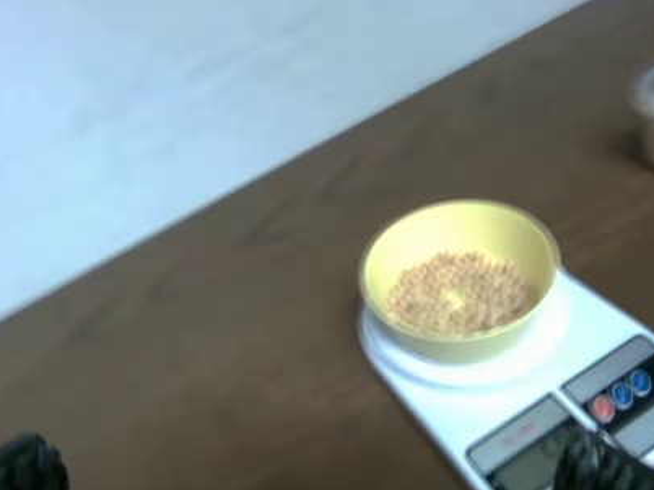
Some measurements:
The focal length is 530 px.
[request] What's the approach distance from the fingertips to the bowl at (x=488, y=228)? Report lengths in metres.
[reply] 0.284 m
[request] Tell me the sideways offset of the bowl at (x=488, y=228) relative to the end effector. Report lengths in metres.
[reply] right: 0.126 m
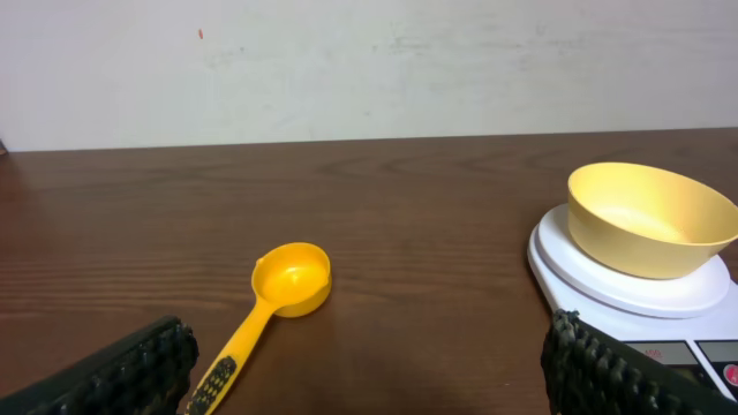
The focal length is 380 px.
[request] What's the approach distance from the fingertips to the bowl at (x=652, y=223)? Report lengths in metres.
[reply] 0.217 m
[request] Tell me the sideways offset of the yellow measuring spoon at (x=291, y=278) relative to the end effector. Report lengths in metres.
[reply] left: 0.070 m
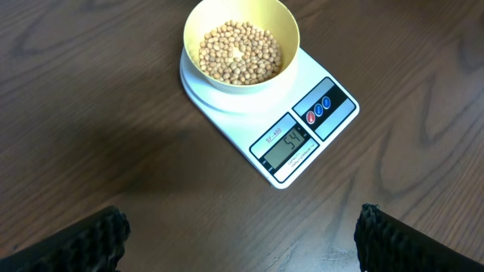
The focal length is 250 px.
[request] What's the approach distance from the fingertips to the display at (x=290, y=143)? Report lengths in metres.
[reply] 0.184 m
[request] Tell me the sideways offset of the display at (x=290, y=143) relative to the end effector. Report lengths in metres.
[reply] right: 0.055 m
